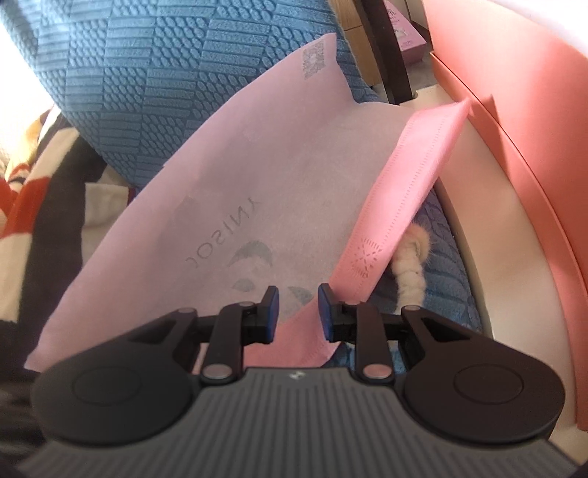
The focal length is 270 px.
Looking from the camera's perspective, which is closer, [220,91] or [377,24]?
[377,24]

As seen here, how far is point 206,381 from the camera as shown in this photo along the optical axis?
0.175 ft

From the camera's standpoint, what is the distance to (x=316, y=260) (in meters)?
0.171

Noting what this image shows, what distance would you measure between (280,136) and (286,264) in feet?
0.371

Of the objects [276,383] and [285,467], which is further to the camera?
[276,383]

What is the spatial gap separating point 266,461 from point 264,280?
0.149 metres

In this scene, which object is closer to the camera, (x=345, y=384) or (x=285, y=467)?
(x=285, y=467)

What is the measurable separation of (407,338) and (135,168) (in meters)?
0.377

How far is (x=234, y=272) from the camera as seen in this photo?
197 mm

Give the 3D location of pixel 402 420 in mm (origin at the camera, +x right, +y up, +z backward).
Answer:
(20, -36, -41)

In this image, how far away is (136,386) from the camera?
0.153ft

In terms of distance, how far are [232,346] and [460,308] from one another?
0.113m

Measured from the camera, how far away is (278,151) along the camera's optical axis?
0.226 meters

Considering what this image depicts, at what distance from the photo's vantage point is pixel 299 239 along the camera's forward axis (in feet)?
0.607

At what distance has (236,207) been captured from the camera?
217 mm

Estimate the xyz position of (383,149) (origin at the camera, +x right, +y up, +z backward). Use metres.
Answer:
(0.066, 0.065, -0.196)

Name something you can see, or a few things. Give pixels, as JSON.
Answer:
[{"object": "cushion", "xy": [154, 74]}, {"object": "fabric bag", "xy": [227, 175]}, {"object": "rope", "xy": [410, 264]}, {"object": "box", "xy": [521, 120]}]

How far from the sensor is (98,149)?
0.286 m
